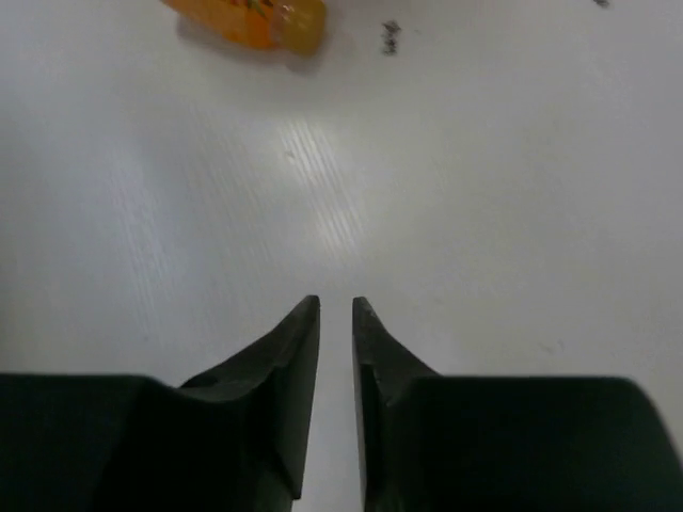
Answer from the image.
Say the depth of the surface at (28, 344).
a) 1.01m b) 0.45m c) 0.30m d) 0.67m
c)
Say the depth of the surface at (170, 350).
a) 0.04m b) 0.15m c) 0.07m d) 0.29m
d)
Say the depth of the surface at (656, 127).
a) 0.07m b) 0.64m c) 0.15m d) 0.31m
d)
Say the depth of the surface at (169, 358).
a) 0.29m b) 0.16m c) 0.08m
a)
